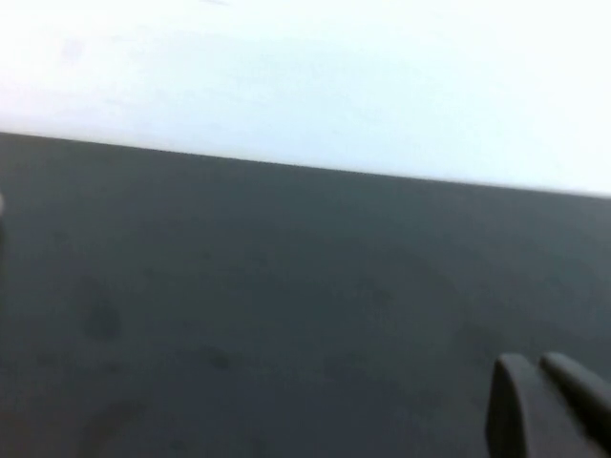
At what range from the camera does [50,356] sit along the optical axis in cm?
33.5

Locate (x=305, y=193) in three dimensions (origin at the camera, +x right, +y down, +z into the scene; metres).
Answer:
(0.001, -0.043, 0.508)

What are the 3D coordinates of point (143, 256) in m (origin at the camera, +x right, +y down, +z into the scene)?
(-0.116, 0.011, 0.423)

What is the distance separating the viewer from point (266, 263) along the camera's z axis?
0.427m

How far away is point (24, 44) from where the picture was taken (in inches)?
20.15

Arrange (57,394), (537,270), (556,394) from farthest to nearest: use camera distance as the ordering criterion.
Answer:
(537,270)
(57,394)
(556,394)

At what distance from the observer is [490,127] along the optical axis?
0.514 meters

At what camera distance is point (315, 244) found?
17.69 inches

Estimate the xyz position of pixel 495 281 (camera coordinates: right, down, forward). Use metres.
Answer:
(0.140, 0.029, 0.426)

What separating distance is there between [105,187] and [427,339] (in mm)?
293

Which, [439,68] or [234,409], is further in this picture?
[439,68]

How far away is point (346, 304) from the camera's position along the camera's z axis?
38.8cm

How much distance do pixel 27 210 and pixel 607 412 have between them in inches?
17.49

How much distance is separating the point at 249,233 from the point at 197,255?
4.7 centimetres

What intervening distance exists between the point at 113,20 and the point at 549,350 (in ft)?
1.397

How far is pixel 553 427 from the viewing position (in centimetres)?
8.7

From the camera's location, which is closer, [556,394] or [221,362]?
[556,394]

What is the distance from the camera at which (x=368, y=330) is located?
14.60 inches

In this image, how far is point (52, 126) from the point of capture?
1.805ft

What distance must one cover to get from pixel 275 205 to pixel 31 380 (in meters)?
0.241

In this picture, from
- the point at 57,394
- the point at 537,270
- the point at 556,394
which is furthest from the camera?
the point at 537,270

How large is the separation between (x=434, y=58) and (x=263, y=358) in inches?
11.53

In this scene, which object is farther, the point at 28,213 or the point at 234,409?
the point at 28,213
